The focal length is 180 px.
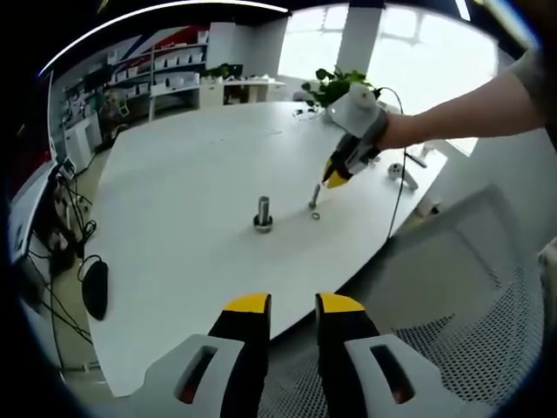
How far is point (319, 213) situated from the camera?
0.39 metres

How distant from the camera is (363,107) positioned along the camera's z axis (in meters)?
0.21

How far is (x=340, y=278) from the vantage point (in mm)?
285

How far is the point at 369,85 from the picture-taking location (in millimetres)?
768

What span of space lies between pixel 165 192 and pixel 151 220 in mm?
89

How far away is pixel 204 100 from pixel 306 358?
3.00 metres

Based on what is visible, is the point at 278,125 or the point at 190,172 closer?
the point at 190,172

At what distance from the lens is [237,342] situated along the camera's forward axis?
0.06m

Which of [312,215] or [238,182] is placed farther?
[238,182]

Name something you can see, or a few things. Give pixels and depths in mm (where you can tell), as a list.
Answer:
- washer (316, 216): 381 mm
- plant (344, 85): 780 mm
- silver fitting (264, 212): 303 mm
- mesh chair (470, 287)

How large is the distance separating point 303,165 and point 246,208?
0.24 m

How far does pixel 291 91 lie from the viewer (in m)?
3.35

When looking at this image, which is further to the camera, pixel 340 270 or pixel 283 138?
pixel 283 138

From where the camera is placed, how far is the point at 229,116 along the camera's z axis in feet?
2.70

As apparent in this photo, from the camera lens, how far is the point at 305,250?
316mm

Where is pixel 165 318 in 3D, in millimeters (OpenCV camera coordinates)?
(-180, 151, 186)

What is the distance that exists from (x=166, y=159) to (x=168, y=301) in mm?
442

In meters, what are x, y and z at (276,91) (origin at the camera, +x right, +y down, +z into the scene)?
(-0.275, -2.204, 2.843)
